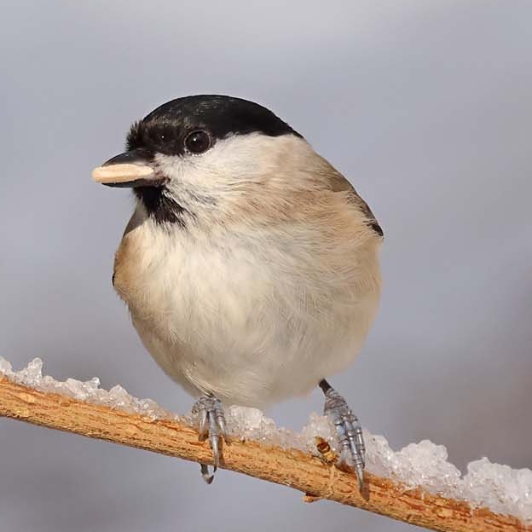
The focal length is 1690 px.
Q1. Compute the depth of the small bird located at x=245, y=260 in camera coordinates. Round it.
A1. The camera is 30 cm from the small bird located at x=245, y=260.

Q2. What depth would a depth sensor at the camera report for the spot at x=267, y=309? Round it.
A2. 30 cm or so.

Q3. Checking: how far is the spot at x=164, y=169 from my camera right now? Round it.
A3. 31 cm.

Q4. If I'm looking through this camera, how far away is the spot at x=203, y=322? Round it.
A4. Roughly 30 cm from the viewpoint.

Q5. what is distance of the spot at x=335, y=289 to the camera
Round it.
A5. Roughly 31 cm from the viewpoint.

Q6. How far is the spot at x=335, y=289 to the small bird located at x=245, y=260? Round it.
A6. I get 2 cm.

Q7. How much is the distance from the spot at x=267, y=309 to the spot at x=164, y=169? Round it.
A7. ~3 cm

